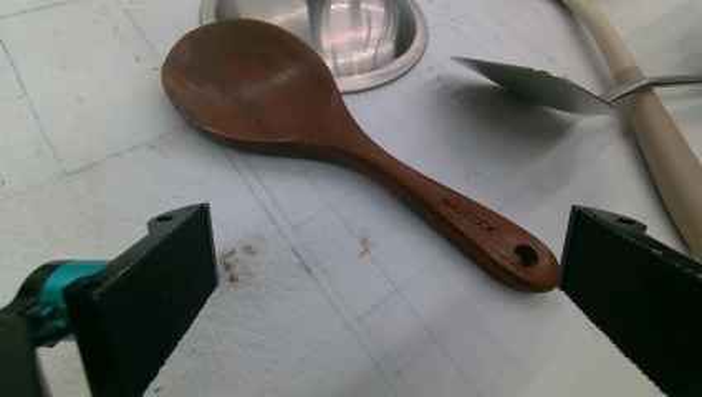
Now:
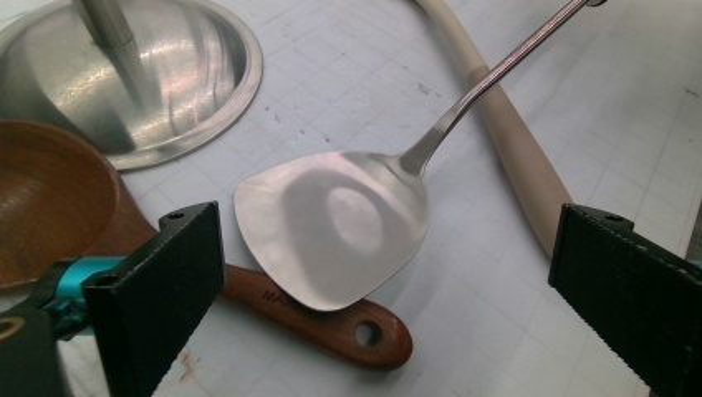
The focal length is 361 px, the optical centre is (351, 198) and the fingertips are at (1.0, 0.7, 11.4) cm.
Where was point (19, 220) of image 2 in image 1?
[255, 99]
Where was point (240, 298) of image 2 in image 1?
[423, 198]
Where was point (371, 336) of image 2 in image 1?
[524, 259]
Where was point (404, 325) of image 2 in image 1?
[555, 257]
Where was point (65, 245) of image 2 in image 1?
[290, 123]
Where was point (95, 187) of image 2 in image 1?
[315, 85]
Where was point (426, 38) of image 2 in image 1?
[571, 38]
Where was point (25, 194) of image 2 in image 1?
[262, 80]
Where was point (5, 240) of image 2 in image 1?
[249, 110]
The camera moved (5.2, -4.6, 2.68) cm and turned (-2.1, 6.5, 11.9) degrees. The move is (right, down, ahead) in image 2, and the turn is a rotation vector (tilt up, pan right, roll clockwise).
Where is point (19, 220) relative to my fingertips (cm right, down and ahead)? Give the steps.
Same point in image 1: (255, 99)
Lens distortion: small
Without the rotation = (255, 99) rotated by (2.1, -6.5, -11.9) degrees = (188, 108)
Shift in x = 188 - 19 = 169 px
Pixels from centre = 188 - 351 = -163 px
Depth = (focal length * move right - pixels from centre * move ahead) / shift = (361 * 5.2 - (-163) * 2.68) / 169 = (1877.2 - (-436.84)) / 169 = 2314.04 / 169 = 13.7 cm
Right of the camera = (x - centre x) * depth / focal length = (19 - 351) * 13.7 / 361 = -12.6 cm
Down from the camera = (y - centre y) * depth / focal length = (220 - 198) * 13.7 / 361 = 0.8 cm
From the fingertips = (right, down, depth) - fingertips = (-12.6, 0.8, 13.7) - (1.0, 0.7, 11.4) = (-13.6, 0.1, 2.3) cm
Would closing now pinch that exact spot? no
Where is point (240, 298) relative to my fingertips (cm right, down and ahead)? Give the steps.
Same point in image 1: (423, 198)
Lens distortion: small
Without the rotation = (423, 198) rotated by (2.1, -6.5, -11.9) degrees = (379, 175)
Shift in x = 379 - 240 = 139 px
Pixels from centre = 379 - 351 = 28 px
Depth = (focal length * move right - pixels from centre * move ahead) / shift = (361 * 5.2 - 28 * 2.68) / 139 = (1877.2 - 75.04) / 139 = 1802.16 / 139 = 13.0 cm
Right of the camera = (x - centre x) * depth / focal length = (240 - 351) * 13.0 / 361 = -4.0 cm
Down from the camera = (y - centre y) * depth / focal length = (298 - 198) * 13.0 / 361 = 3.6 cm
From the fingertips = (right, down, depth) - fingertips = (-4.0, 3.6, 13.0) - (1.0, 0.7, 11.4) = (-5.0, 2.9, 1.6) cm
Would closing now pinch that exact spot? no
